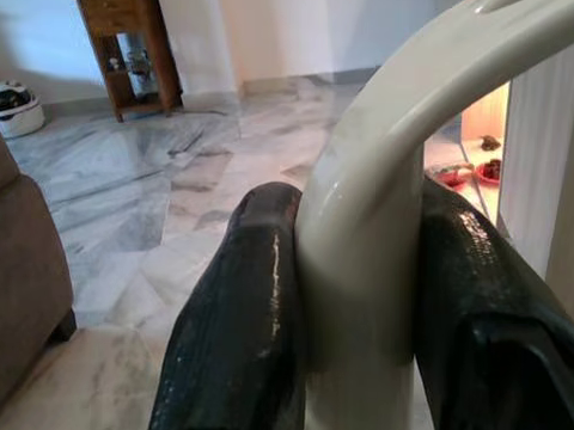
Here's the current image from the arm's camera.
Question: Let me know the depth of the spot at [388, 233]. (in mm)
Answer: 67 mm

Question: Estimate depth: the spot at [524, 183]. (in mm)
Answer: 1133 mm

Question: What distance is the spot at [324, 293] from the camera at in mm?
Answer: 72 mm

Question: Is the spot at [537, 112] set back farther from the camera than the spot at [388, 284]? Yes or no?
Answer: yes

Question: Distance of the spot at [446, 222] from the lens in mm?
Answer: 73 mm

